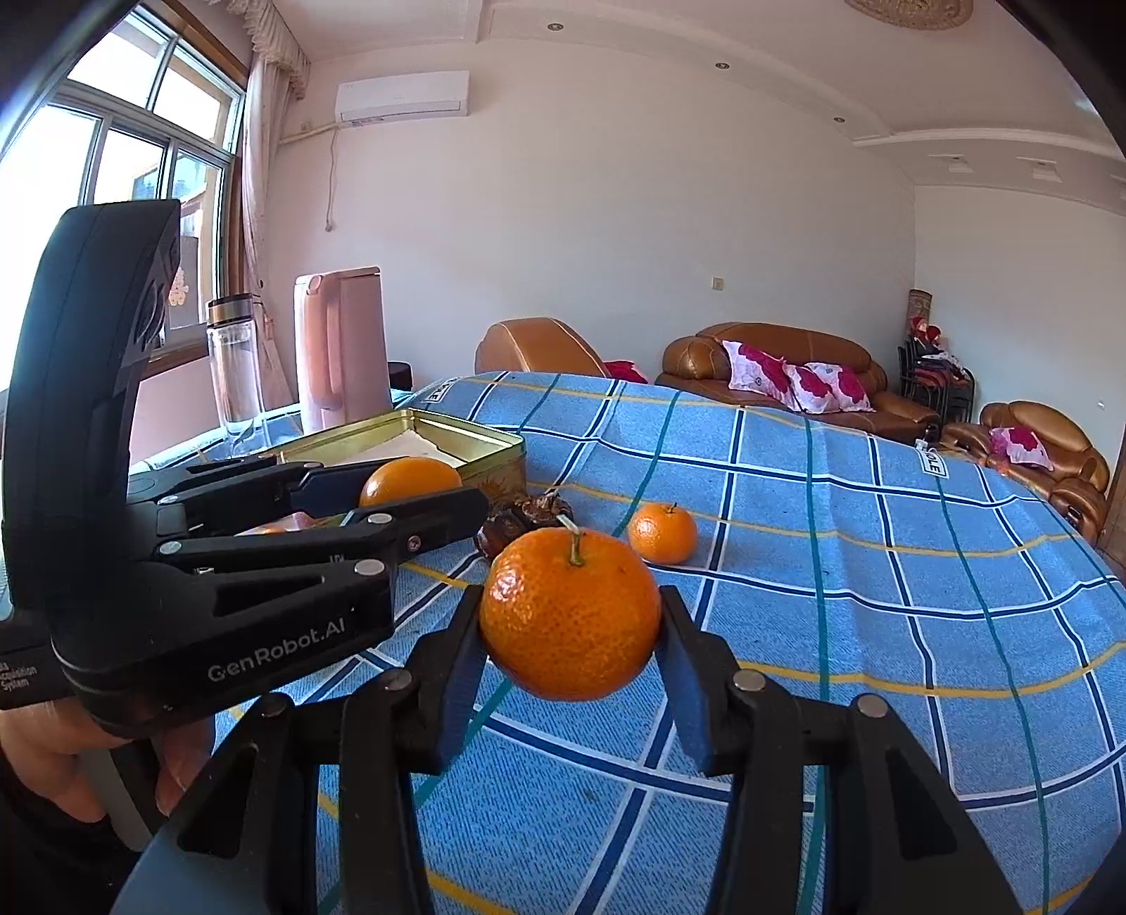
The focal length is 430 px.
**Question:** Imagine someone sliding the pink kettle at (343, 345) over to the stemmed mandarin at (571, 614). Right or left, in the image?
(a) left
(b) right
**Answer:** (b) right

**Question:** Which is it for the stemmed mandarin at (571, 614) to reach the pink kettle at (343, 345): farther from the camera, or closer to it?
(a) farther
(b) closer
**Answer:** (a) farther

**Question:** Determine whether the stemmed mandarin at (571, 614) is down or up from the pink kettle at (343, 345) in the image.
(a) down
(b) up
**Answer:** (a) down

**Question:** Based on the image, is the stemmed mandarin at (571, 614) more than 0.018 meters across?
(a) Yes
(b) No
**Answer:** (a) Yes

